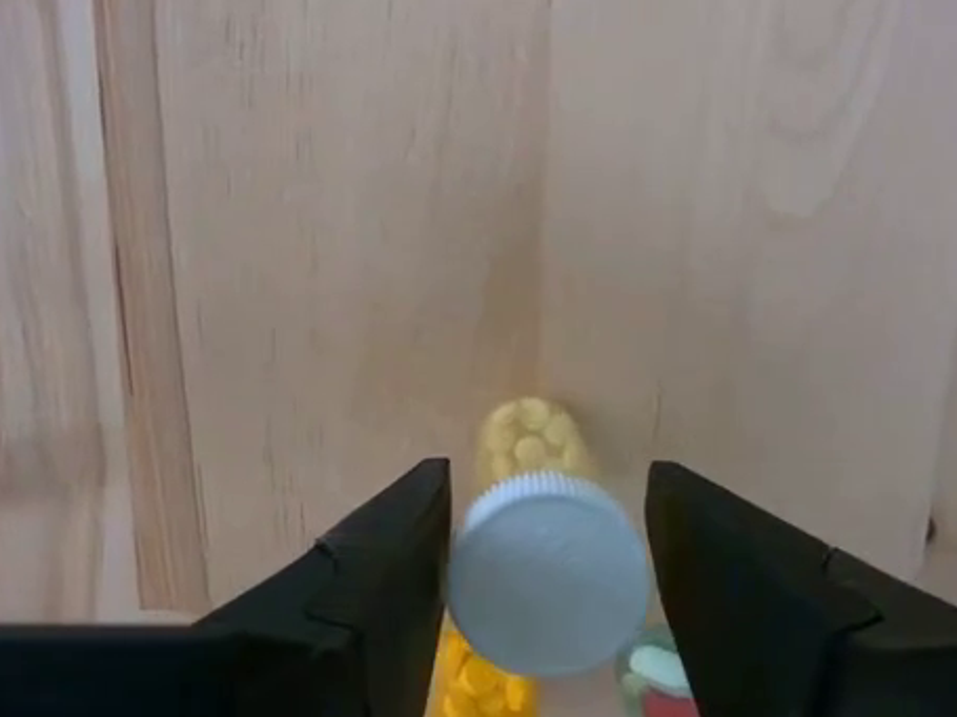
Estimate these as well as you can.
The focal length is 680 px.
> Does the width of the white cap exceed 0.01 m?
yes
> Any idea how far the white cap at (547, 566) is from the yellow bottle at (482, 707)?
0.048 m
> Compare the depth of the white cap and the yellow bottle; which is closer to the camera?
the white cap
